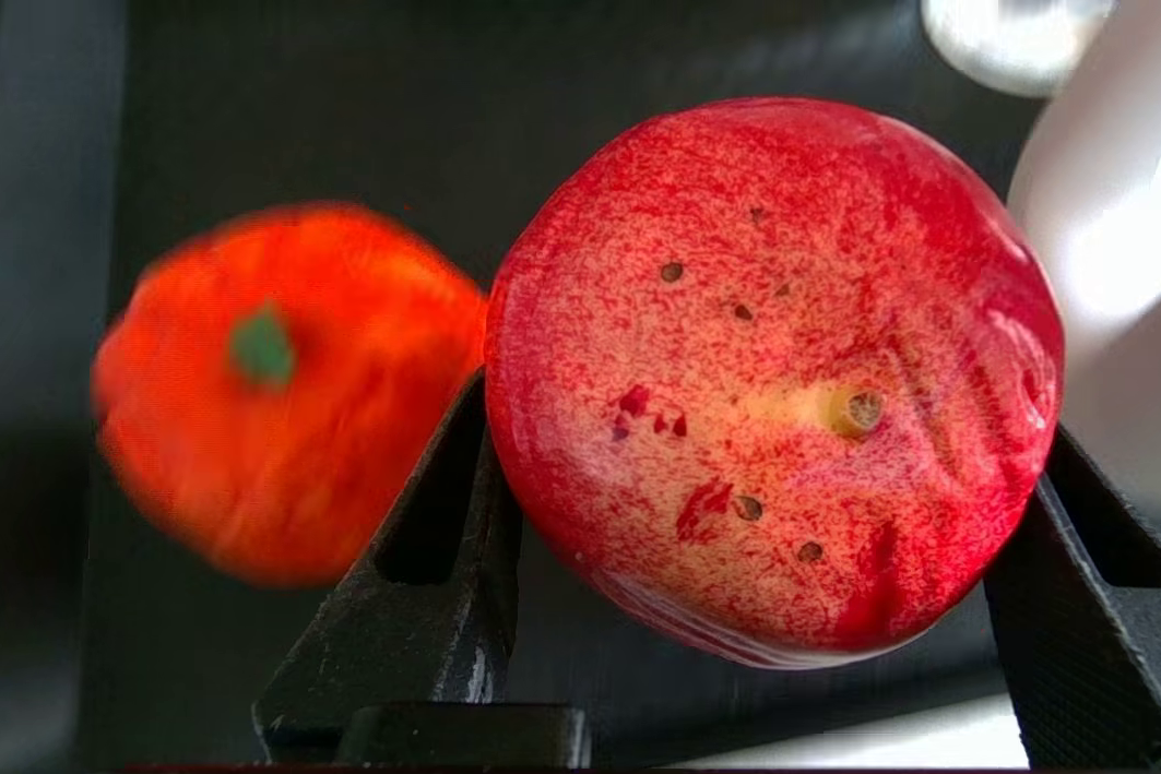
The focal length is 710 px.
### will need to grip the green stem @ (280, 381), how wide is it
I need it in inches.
about 0.5 inches

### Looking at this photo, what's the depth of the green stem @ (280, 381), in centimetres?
about 14.0 centimetres

